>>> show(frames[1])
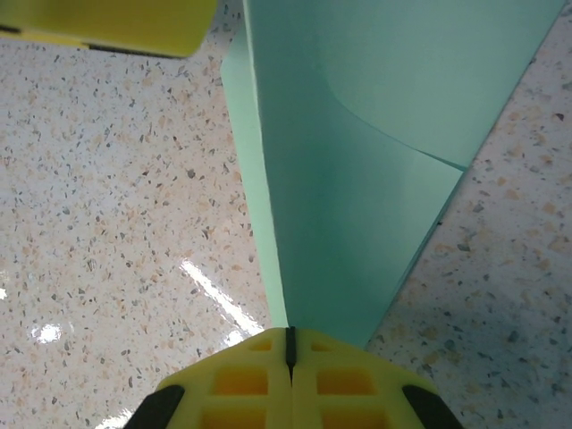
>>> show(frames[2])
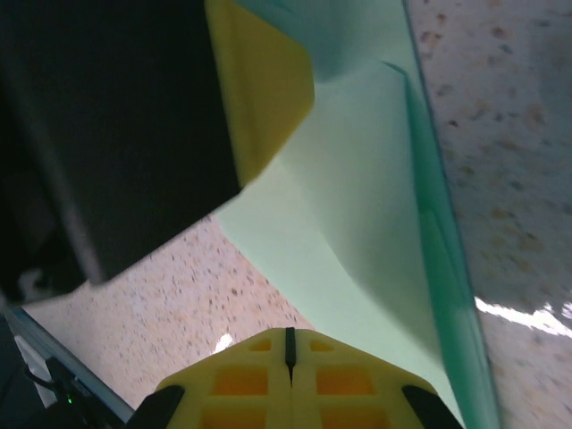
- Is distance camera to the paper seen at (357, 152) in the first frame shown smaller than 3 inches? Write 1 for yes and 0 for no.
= 0
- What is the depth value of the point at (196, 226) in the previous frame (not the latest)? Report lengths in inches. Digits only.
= 5.2
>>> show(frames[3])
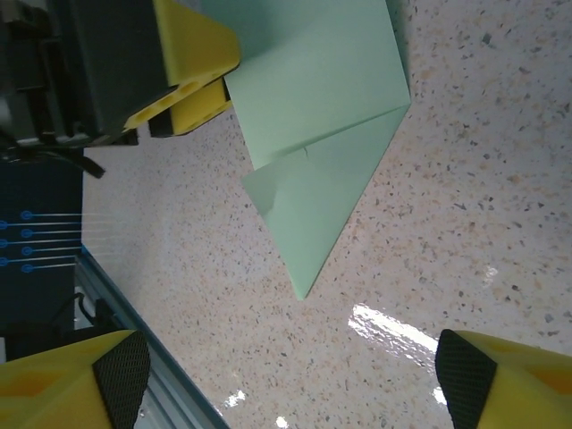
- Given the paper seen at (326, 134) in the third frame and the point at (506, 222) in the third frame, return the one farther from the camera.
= paper seen at (326, 134) in the third frame
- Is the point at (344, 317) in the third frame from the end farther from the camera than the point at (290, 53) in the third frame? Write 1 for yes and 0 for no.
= 0
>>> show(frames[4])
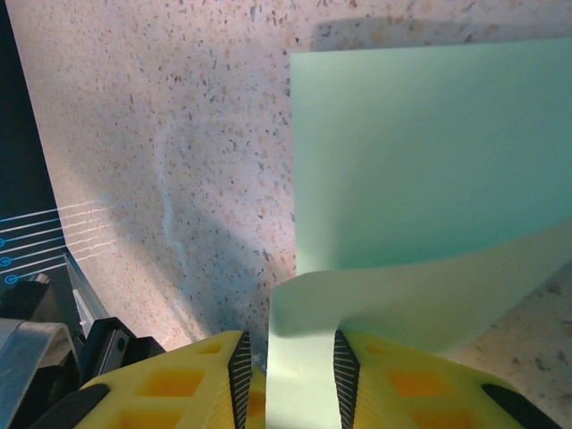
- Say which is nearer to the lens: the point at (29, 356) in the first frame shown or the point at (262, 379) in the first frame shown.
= point at (262, 379) in the first frame shown
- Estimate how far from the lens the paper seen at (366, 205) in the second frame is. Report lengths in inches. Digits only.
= 4.2
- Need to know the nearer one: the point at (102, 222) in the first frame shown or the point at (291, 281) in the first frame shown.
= point at (291, 281) in the first frame shown
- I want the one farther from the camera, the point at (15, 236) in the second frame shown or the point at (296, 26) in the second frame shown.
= point at (296, 26) in the second frame shown
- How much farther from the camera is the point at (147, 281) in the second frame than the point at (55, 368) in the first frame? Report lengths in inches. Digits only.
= 2.5
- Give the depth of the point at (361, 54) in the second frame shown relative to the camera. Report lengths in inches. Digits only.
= 3.7
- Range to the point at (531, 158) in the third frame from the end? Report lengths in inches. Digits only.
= 3.1
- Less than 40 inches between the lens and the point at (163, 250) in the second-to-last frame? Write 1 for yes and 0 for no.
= 1
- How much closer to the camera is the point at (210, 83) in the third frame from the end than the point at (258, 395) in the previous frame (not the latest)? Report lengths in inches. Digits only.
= 7.9
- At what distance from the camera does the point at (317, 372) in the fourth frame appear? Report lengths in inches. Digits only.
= 4.3
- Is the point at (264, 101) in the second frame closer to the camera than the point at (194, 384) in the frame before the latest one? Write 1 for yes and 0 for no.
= 1
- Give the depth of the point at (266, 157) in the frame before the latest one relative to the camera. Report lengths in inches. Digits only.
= 8.0
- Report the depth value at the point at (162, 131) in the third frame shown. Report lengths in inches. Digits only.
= 8.7
